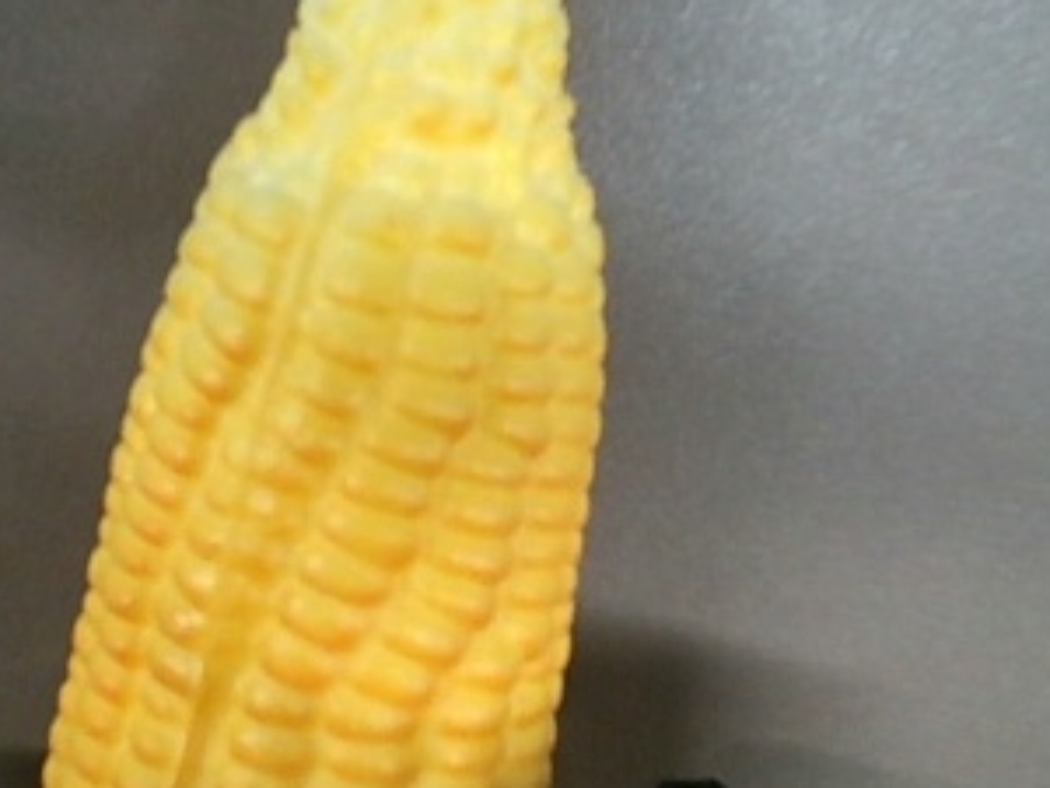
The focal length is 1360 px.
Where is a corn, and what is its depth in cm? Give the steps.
Location: (299, 751)
Opposite edges: (116, 451), (578, 534)
Size in the image = √((578 − 116)² + (534 − 451)²) = 469 px
Real size ≈ 4.1 cm
Distance = focal length × real size ÷ size in the image = 1360 × 4.1 ÷ 469 = 11.9 cm
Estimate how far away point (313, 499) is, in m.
0.111
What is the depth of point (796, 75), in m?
0.138
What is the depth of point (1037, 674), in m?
0.149
